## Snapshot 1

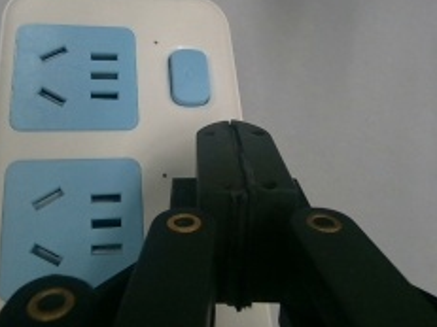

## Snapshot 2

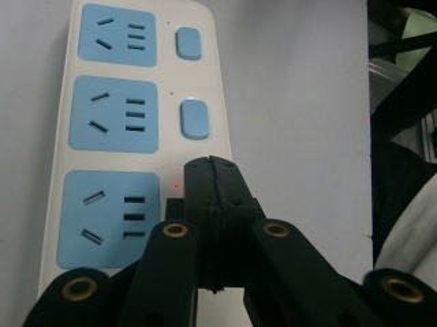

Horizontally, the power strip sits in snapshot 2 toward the left.
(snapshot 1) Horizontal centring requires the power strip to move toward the right.
